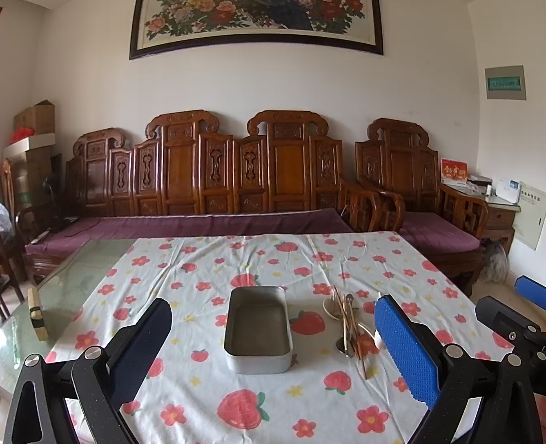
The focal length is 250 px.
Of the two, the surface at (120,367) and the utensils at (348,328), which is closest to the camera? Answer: the surface at (120,367)
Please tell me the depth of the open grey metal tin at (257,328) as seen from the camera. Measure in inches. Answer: 19.9 inches
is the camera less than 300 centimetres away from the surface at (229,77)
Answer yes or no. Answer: yes
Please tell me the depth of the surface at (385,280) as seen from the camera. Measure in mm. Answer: 662 millimetres
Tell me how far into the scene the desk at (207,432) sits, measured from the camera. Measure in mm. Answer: 271 millimetres
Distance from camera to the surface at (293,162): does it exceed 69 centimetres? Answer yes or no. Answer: yes
